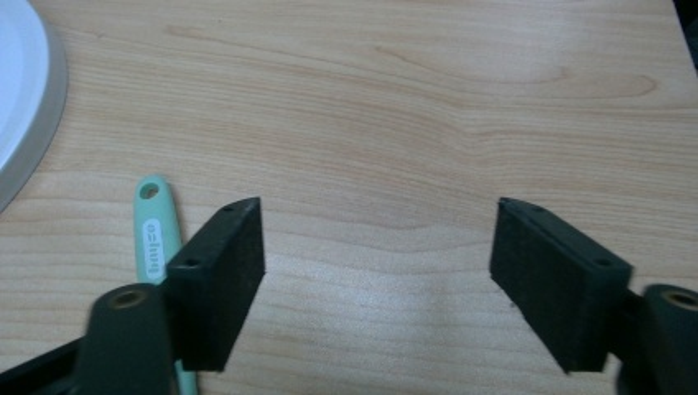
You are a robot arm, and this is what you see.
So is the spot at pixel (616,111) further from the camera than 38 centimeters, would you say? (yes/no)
no
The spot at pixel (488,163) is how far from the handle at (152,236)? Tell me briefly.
14.2 centimeters
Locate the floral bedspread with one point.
The camera can't see the floral bedspread from here.
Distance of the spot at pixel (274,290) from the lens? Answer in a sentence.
It's roughly 13.6 centimeters from the lens.
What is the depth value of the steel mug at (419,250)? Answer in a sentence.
I can't find the steel mug in this picture.
